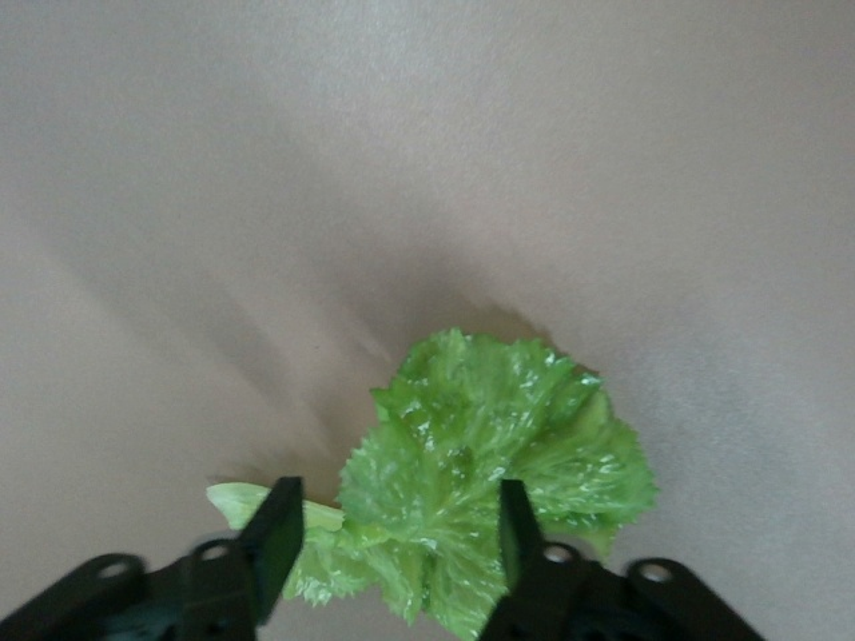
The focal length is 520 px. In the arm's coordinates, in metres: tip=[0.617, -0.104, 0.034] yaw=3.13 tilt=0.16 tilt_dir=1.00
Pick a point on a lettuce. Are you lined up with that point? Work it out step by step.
Lettuce: pixel (476, 410)
Where the gripper would land: (408, 484)
Gap right in the image: about 0.025 m
Gap up in the image: about 0.026 m
Image right, in the arm's axes = (cos(yaw), sin(yaw)) = (cos(3.13), sin(3.13)) = (-1.000, 0.012)
Image up, in the arm's axes = (-sin(yaw), cos(yaw)) = (-0.012, -1.000)
Move = gap right * image right + gap up * image up = 0.025 * (-1.000, 0.012) + 0.026 * (-0.012, -1.000) = (-0.025, -0.026) m
Target = tip + move = (0.617, -0.104) + (-0.025, -0.026) = (0.592, -0.130) m
Distance to move = sqrt((-0.025)^2 + (-0.026)^2) = 0.036 m
Lined up (within 0.02 m)? 0.036 >= 0.02, so no
